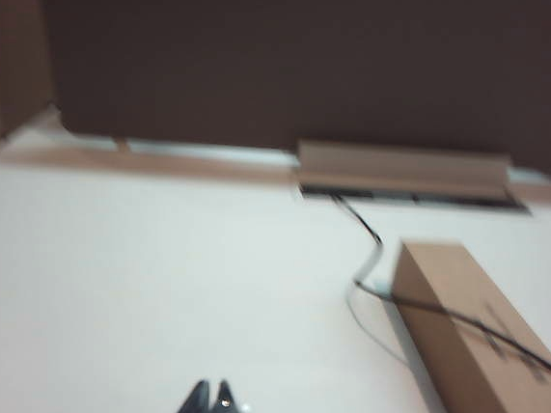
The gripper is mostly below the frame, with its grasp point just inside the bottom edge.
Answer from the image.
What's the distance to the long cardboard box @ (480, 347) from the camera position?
0.333 m.

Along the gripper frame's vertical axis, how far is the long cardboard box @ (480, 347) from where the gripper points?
Down 0.165 m.

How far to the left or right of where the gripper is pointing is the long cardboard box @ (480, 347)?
Right 0.177 m.

